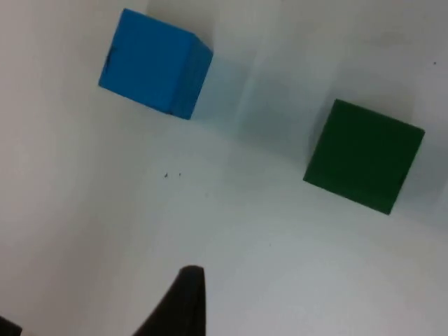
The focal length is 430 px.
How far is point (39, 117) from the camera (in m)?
0.33
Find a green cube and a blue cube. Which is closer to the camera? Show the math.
Green cube: pixel (365, 155), depth ≈ 23.3 cm
Blue cube: pixel (155, 63), depth ≈ 25.6 cm
Comparison: 23.3 < 25.6
Answer: green cube
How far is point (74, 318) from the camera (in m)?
0.33
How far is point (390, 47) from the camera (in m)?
0.27
